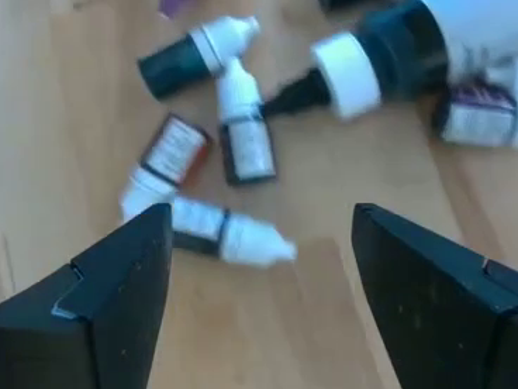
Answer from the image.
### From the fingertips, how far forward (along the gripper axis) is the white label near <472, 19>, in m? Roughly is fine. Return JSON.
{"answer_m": 0.05}

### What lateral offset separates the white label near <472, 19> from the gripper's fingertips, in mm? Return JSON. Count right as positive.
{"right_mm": 66}

